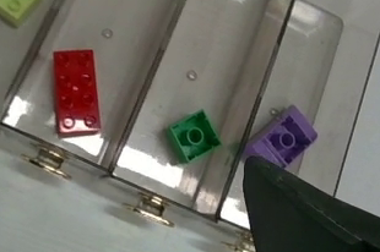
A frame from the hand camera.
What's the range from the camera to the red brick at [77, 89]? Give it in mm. 365 millimeters
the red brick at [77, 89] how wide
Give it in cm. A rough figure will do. 3 centimeters
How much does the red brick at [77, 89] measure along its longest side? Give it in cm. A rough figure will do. 7 centimeters
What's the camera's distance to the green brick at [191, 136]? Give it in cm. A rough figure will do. 39 centimeters
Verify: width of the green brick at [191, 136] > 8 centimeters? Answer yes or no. no
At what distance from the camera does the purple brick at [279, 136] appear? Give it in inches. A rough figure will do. 15 inches
